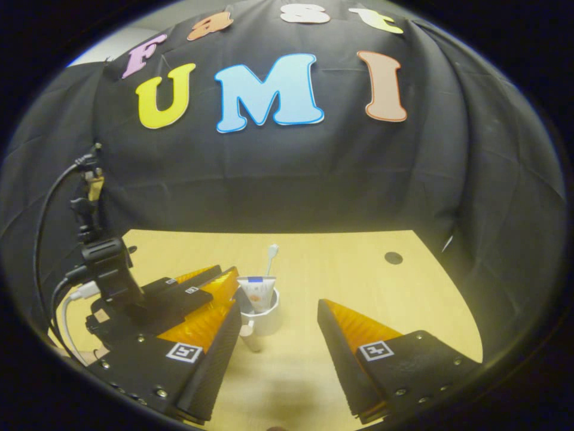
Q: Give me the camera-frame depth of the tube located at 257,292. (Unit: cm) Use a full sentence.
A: The tube located at 257,292 appears at a camera distance of 22.3 centimeters.
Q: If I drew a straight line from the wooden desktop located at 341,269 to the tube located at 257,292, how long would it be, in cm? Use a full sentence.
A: Going straight from the wooden desktop located at 341,269 to the tube located at 257,292 covers 26.2 centimeters.
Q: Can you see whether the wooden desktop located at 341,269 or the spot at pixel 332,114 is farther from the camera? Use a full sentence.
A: For the wooden desktop located at 341,269 versus the spot at pixel 332,114, the deeper object is the spot at pixel 332,114.
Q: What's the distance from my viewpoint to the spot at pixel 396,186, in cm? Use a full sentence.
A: The image puts the spot at pixel 396,186 at a depth of 56.3 centimeters.
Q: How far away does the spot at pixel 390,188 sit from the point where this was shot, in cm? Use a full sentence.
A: The estimated depth of the spot at pixel 390,188 from the camera is 57.0 centimeters.
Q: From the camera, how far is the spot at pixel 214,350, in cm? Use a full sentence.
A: The spot at pixel 214,350 lies at roughly 6.9 centimeters from the camera.
